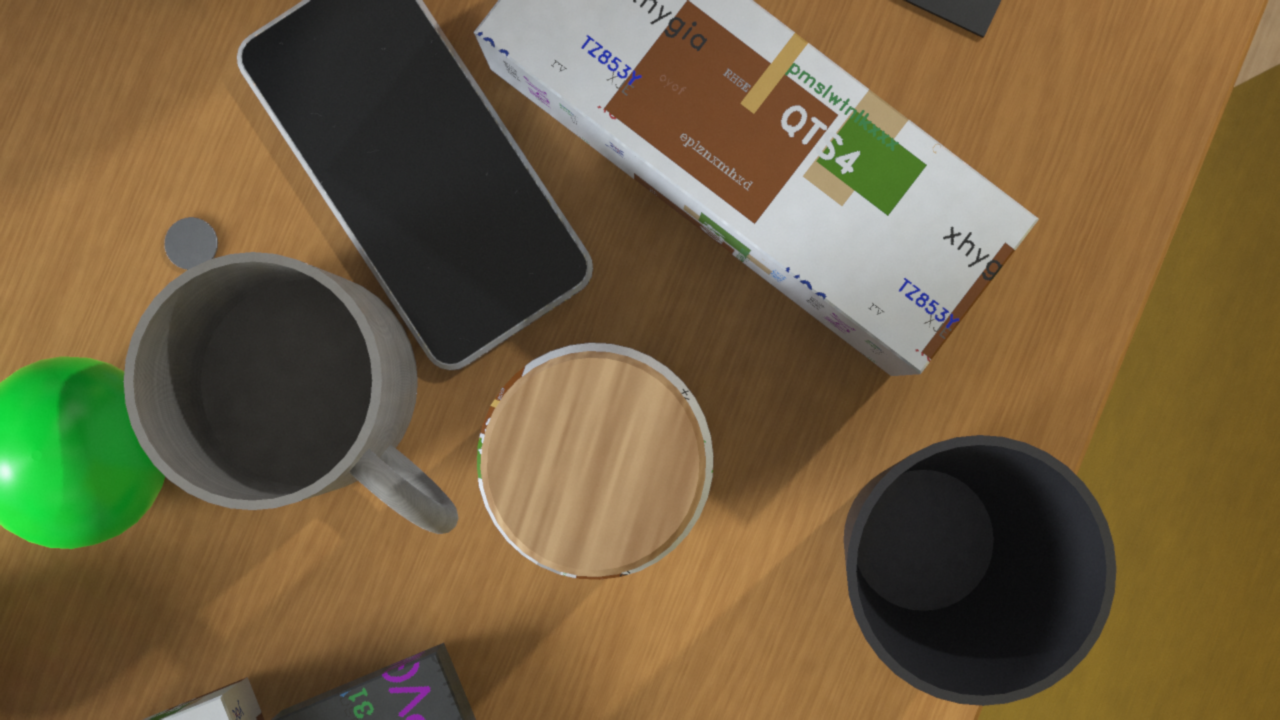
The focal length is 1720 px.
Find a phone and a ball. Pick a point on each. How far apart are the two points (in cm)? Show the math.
Phone: pixel (417, 170), depth ≈ 62.6 cm
Ball: pixel (71, 455), depth ≈ 56.8 cm
Gap across the image ≈ 14.6 cm
Depth gap = 62.6 − 56.8 = 5.8 cm
Distance = √(gap across the image² + depth gap²) = √(14.6² + 5.8²) = 15.7 cm
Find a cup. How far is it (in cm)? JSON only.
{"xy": [979, 569], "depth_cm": 62.8}
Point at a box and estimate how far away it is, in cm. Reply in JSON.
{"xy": [771, 159], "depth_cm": 56.8}
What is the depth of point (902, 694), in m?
0.631
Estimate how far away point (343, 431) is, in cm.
62.9
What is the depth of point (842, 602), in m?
0.632
